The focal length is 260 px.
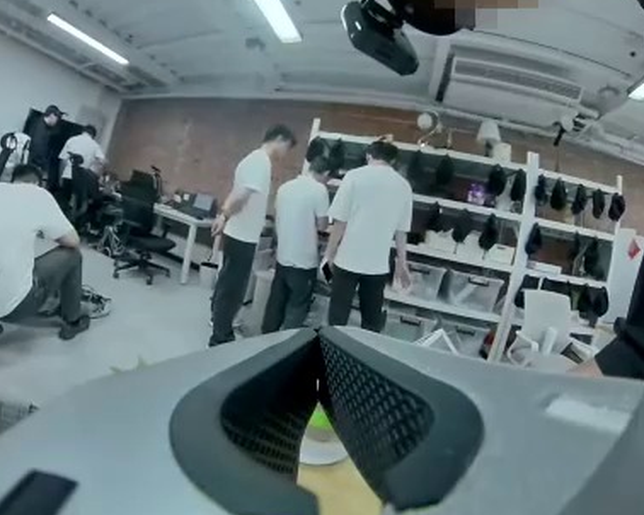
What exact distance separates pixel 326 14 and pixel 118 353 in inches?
120.54

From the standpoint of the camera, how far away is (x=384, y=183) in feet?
4.95

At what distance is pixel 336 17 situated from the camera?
1.65 m

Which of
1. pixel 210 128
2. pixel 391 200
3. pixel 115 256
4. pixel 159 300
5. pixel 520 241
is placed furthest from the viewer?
pixel 210 128

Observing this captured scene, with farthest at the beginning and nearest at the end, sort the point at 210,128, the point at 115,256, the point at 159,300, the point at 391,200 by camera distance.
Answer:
the point at 210,128
the point at 115,256
the point at 159,300
the point at 391,200

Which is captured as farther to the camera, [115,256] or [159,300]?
[115,256]

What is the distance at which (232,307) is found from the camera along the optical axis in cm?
174.8

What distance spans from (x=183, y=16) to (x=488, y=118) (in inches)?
139.40

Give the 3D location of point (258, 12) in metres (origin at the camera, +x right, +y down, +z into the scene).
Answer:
(-0.614, -2.266, 1.690)

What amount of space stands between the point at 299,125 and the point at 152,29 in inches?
89.24

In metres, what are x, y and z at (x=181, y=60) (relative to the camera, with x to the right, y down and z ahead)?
(-2.044, -2.708, 2.675)

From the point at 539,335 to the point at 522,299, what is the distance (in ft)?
1.22

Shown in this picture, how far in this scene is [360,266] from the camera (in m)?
1.60

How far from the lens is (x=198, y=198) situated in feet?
9.74

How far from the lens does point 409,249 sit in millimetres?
2086

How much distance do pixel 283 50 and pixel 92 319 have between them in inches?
124.42

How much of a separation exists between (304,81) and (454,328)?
321.7cm

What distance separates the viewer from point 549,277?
1.75 meters

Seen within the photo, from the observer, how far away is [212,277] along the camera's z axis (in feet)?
9.06

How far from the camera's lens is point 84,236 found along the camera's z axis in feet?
9.23

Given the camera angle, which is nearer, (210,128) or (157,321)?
(157,321)

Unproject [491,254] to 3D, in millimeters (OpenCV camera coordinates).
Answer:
(1384, 29, 1923)
